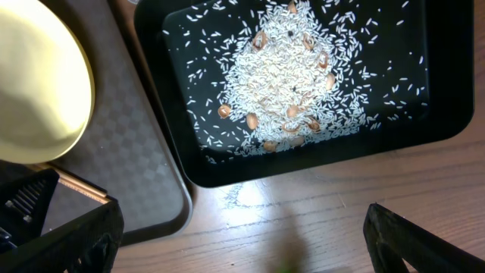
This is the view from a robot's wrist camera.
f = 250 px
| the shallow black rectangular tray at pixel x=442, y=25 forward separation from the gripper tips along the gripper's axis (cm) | 16.9 |
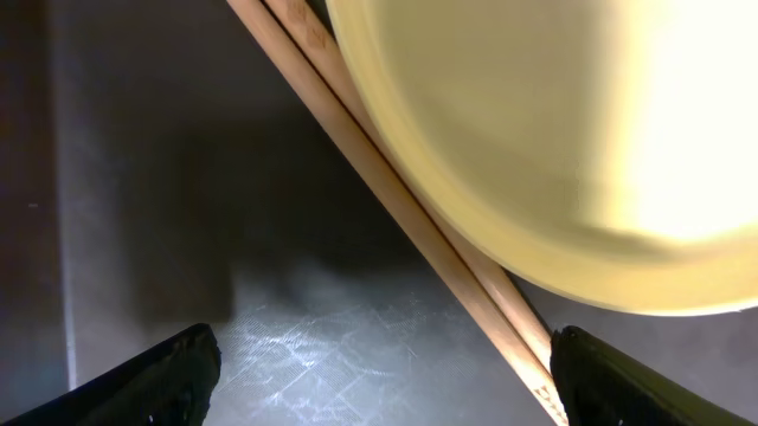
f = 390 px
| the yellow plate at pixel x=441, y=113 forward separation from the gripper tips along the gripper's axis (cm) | 3.4 |
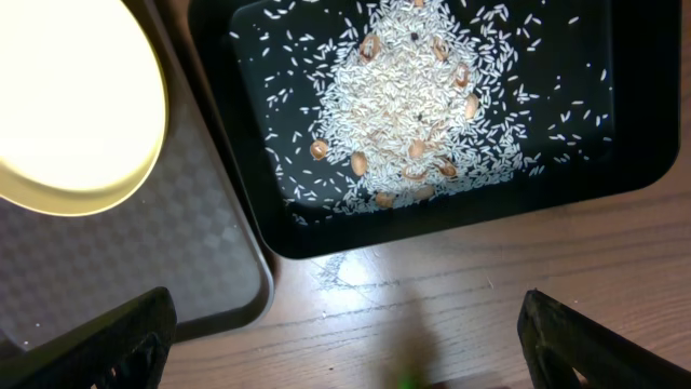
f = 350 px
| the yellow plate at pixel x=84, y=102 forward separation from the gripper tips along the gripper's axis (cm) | 19.6 |
